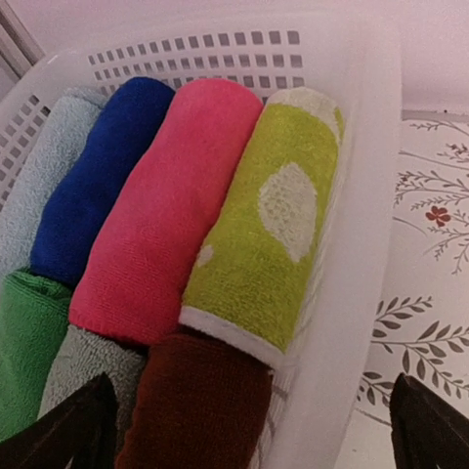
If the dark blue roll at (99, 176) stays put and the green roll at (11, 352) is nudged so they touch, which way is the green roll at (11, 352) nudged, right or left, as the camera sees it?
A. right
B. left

A. right

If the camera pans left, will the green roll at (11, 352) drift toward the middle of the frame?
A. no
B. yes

B. yes

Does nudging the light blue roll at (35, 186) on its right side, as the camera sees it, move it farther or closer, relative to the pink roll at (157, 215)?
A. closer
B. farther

B. farther

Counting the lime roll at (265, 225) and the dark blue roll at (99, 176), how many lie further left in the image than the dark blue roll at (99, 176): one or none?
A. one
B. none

B. none

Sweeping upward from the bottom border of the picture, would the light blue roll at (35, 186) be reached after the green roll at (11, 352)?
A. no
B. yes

B. yes

